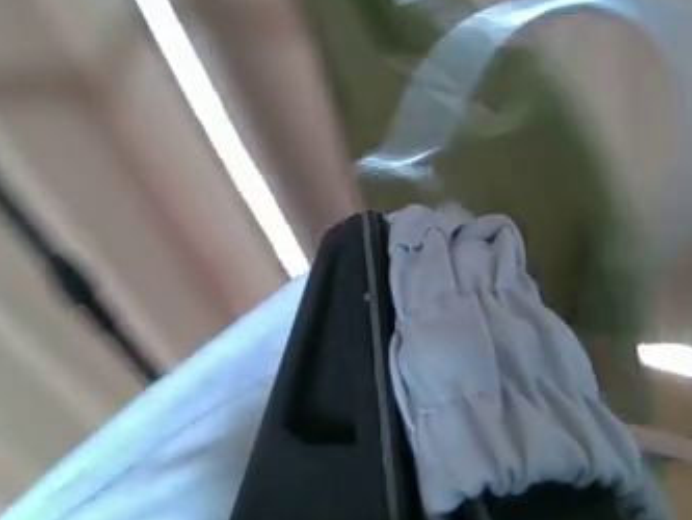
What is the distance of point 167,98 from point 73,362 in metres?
0.491

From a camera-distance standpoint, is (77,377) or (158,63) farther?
(77,377)

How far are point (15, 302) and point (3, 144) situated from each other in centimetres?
26.9

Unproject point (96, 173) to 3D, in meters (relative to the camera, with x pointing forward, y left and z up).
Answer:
(0.751, 0.281, 0.097)

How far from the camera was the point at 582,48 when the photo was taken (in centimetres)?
68.8

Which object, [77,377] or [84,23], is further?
[77,377]

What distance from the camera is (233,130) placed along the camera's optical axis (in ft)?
2.424

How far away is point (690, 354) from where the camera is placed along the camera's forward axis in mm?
1103

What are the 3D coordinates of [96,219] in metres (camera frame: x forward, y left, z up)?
(0.801, 0.299, 0.049)

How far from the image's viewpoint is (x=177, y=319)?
0.939 meters

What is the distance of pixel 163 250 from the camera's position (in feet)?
2.797

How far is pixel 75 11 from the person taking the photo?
0.615m

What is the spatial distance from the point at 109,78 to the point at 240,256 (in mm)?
285

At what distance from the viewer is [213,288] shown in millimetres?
898

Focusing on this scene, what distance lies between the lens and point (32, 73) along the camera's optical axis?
653 millimetres

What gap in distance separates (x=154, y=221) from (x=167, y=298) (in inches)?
5.43

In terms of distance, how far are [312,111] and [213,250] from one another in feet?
0.770

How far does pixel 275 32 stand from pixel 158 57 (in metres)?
0.118

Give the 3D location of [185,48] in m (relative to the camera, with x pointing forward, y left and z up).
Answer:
(0.664, 0.159, 0.209)

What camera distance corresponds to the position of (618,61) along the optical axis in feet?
2.305
